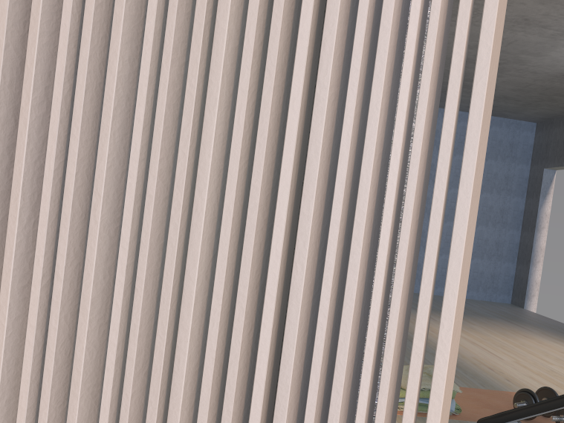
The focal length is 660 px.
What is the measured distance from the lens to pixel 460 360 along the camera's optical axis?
5088mm

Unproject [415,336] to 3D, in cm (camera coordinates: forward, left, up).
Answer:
(75, -15, -14)

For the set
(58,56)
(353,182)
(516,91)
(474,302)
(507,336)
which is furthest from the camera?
(474,302)

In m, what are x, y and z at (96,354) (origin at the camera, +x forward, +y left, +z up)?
(0.73, 0.20, -0.16)

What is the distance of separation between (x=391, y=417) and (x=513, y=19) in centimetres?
522

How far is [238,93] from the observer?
28.5 inches

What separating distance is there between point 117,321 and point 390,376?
1.01 feet

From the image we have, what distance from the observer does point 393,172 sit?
74cm

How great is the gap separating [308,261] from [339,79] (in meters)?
0.21

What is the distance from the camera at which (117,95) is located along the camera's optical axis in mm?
716

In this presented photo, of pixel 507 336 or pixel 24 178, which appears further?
pixel 507 336

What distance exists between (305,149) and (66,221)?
10.9 inches

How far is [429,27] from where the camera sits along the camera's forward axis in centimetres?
74

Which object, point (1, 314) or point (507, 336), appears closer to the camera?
point (1, 314)

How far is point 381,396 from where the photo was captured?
742mm

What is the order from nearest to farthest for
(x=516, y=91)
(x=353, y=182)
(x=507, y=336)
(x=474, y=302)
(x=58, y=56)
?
(x=58, y=56) < (x=353, y=182) < (x=507, y=336) < (x=516, y=91) < (x=474, y=302)

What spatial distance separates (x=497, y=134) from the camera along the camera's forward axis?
9.80 metres

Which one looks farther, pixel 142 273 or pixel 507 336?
pixel 507 336

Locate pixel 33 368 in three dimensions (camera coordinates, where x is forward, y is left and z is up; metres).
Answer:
(0.71, 0.26, -0.17)

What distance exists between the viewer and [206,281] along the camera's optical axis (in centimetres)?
74

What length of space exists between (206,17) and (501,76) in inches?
282

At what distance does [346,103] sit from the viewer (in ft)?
2.40

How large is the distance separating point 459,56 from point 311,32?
169mm
